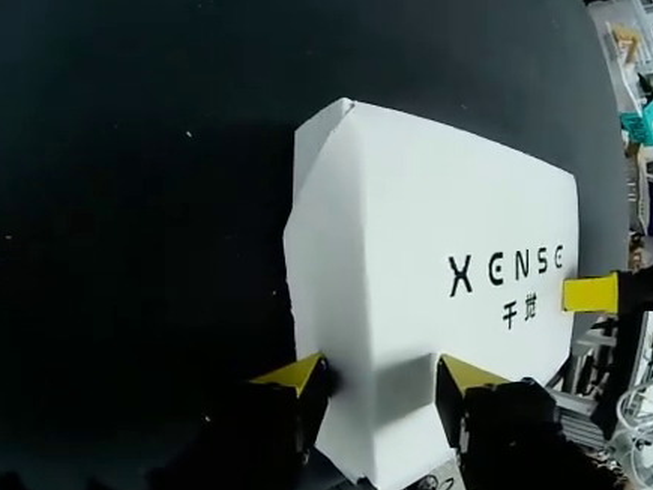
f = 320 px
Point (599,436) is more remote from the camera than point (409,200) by 89 cm.
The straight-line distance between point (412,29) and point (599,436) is 200 cm.
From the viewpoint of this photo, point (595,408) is 82 cm away.
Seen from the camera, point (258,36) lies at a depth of 12 cm.
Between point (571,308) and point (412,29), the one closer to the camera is point (412,29).
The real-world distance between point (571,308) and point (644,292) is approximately 7 cm.
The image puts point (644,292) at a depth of 15 cm.
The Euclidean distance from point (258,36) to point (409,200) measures 10 cm.
